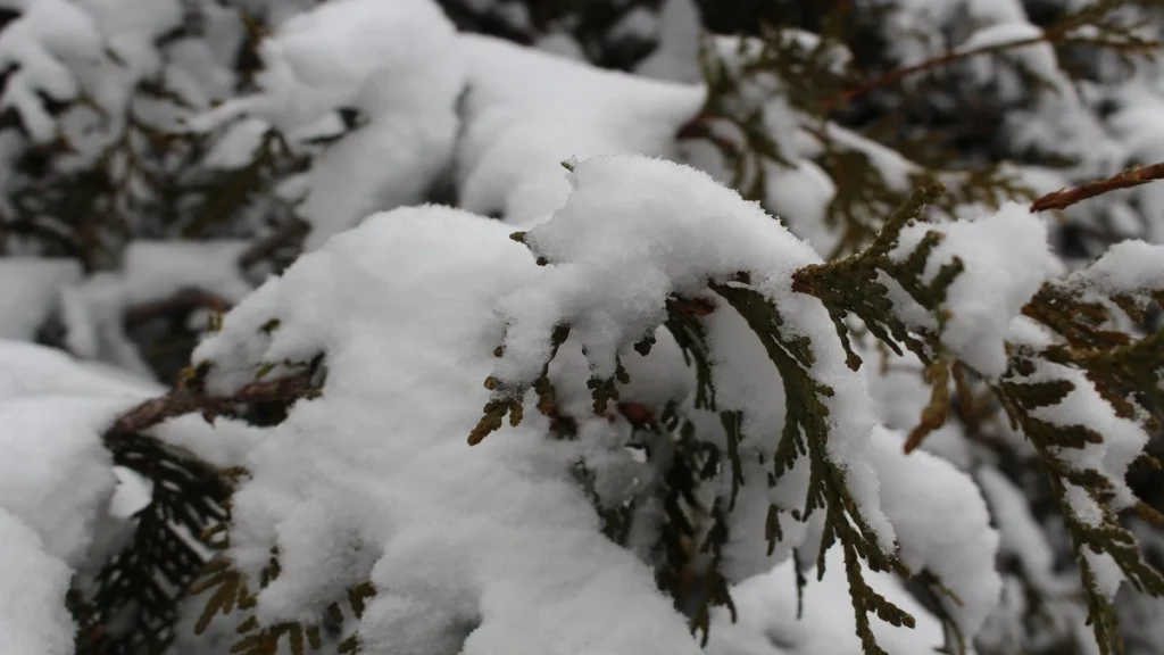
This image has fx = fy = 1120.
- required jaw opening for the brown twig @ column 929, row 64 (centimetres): 0.3
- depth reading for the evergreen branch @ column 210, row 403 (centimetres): 25.6
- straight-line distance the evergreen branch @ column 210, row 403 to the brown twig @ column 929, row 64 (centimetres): 24.8
